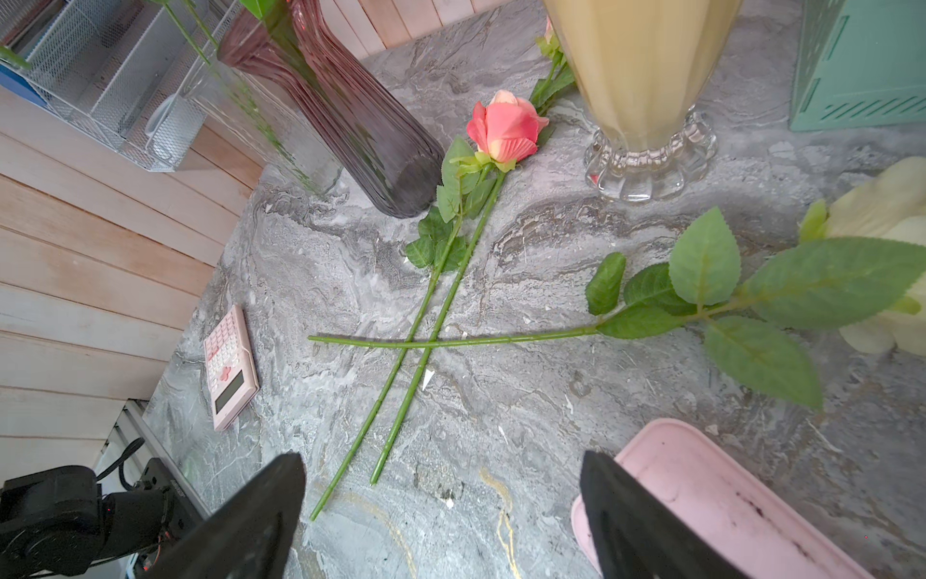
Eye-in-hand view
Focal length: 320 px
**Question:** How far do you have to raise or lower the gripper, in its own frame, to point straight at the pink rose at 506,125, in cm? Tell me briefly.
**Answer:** Shift 7.8 cm up to line up.

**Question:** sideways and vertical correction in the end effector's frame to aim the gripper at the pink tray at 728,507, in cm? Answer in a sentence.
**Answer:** It's 14.0 cm right and 7.5 cm down in the gripper's frame.

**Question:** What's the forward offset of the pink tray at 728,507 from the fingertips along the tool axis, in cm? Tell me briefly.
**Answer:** About 3.6 cm.

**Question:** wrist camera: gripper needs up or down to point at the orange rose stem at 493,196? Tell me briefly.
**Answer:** Up.

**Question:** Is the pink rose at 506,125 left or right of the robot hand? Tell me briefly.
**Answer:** It's right for the pink rose at 506,125.

